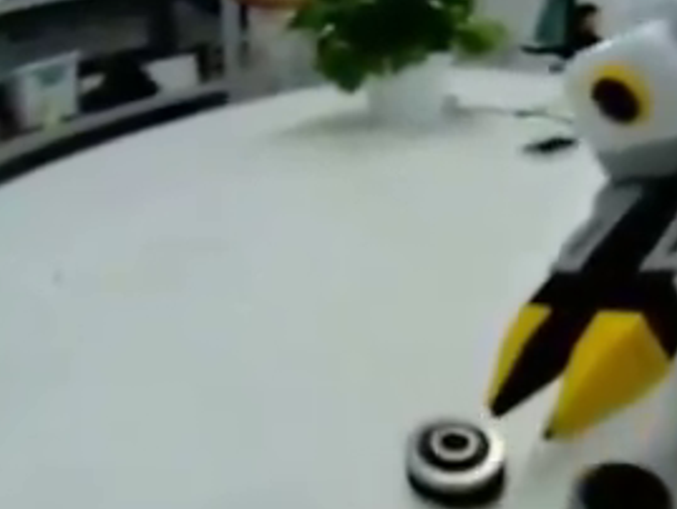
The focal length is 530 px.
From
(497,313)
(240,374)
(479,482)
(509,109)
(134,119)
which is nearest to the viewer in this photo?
(479,482)

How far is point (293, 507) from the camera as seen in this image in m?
0.208

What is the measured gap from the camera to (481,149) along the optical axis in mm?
732

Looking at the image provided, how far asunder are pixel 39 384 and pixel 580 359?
323 millimetres

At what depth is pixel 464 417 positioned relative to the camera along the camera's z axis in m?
0.249

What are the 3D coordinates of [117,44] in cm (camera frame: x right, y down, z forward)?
(-121.3, -111.6, 251.8)

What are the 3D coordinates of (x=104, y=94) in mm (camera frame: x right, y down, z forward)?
(-1124, -759, 2275)

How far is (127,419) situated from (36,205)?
0.598m

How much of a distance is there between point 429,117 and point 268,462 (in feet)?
2.518

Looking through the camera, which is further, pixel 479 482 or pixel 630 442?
pixel 630 442

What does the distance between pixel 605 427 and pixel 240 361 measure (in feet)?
0.682

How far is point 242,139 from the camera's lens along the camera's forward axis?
3.014ft

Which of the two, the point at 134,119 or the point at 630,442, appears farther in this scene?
the point at 134,119

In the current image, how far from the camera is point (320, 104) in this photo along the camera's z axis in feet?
3.985

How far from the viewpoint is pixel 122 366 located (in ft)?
1.050

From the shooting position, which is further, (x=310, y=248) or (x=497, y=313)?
(x=310, y=248)

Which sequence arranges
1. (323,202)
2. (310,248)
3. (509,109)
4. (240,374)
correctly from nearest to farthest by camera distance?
(240,374)
(310,248)
(323,202)
(509,109)

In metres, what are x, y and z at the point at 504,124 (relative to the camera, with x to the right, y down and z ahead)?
(0.287, -0.237, 0.903)

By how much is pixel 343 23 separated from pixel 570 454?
76.3 cm

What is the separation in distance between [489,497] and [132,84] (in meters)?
2.596

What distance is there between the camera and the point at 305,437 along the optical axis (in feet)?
0.815

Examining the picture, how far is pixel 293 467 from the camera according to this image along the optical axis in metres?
0.231

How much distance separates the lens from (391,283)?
38.4cm
